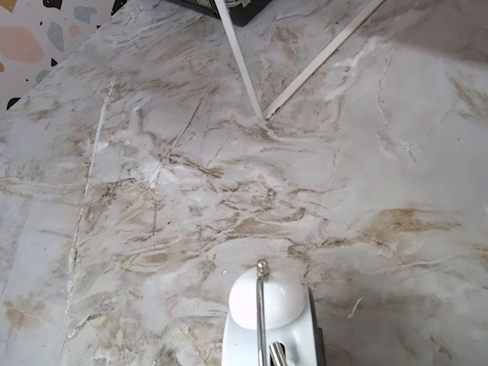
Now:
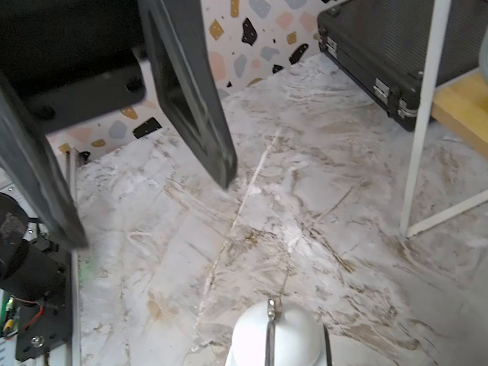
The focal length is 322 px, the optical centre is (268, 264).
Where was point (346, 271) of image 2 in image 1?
[216, 178]
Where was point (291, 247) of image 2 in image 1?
[153, 182]
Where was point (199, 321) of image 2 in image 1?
[70, 303]
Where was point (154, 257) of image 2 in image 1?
[4, 263]
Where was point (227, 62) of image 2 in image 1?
[39, 36]
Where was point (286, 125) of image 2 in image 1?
[119, 71]
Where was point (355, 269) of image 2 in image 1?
[224, 172]
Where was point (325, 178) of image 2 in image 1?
[172, 102]
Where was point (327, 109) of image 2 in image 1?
[157, 40]
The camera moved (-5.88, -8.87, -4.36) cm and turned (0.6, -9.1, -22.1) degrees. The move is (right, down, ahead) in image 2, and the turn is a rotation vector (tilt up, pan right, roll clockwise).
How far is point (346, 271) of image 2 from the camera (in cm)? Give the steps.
In image 1: (216, 178)
Lens distortion: small, but non-square pixels can throw off triangulation
Estimated depth ≈ 37.0 cm
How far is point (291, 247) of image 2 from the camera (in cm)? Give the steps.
In image 1: (153, 182)
Lens distortion: small, but non-square pixels can throw off triangulation
Estimated depth ≈ 40.4 cm
